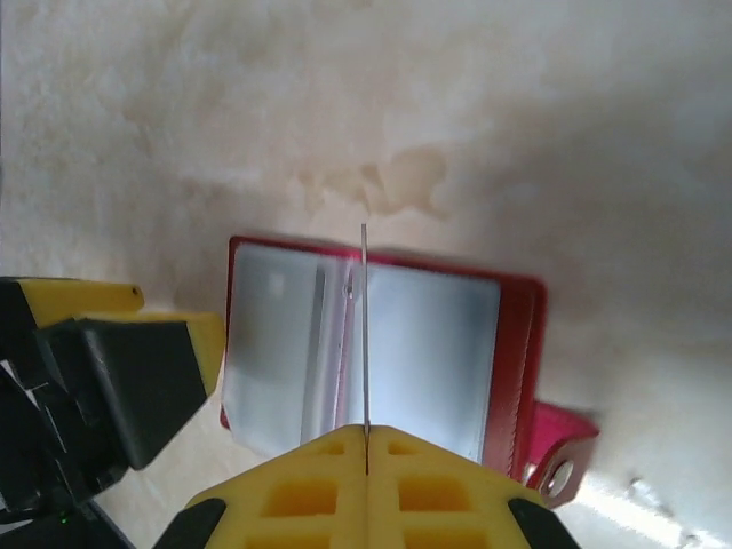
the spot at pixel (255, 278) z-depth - 0.213 m
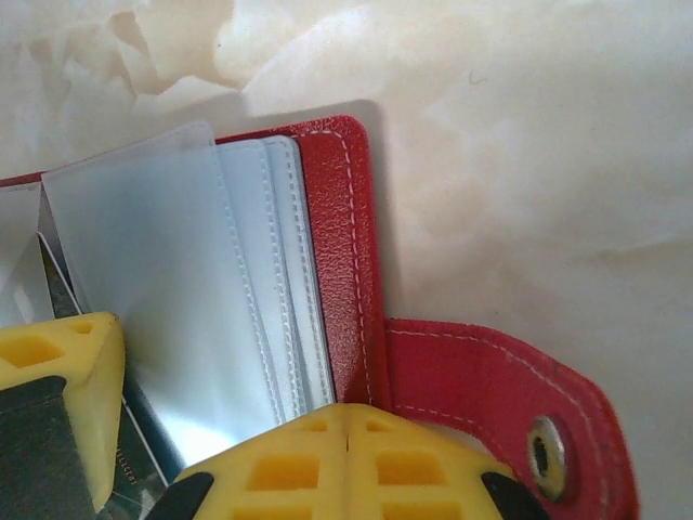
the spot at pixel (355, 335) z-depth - 0.086 m
